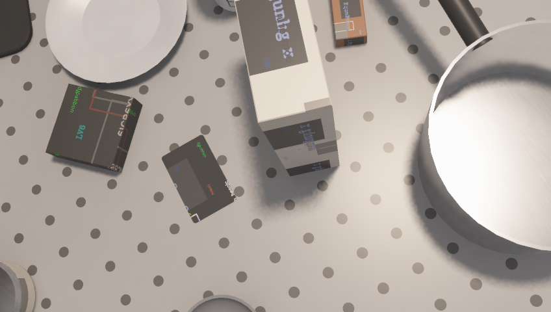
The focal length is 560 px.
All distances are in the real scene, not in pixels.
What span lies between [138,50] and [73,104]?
9.8 centimetres

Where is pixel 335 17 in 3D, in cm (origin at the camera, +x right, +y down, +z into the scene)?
(6.6, -15.2, 61.6)

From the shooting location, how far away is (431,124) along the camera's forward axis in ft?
1.58

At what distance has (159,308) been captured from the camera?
594 millimetres

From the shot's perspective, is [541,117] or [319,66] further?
[541,117]

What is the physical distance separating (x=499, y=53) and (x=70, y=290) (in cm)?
51.1

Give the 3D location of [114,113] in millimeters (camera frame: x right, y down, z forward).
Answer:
(-179, -47, 620)

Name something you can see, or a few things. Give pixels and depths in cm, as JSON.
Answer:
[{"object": "card", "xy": [199, 179], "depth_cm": 61.9}, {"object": "box", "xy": [94, 127], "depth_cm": 62.0}]

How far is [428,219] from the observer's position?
577mm

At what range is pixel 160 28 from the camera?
2.164 ft

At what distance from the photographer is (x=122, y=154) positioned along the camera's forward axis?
625 millimetres

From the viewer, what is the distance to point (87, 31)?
67.5 cm

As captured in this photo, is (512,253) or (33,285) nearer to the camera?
(512,253)

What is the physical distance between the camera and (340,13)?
61.7cm

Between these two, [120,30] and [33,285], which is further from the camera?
[120,30]

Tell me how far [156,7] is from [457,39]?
0.35 meters

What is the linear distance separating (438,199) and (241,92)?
24.7 centimetres

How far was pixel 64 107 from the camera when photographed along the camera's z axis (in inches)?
24.81
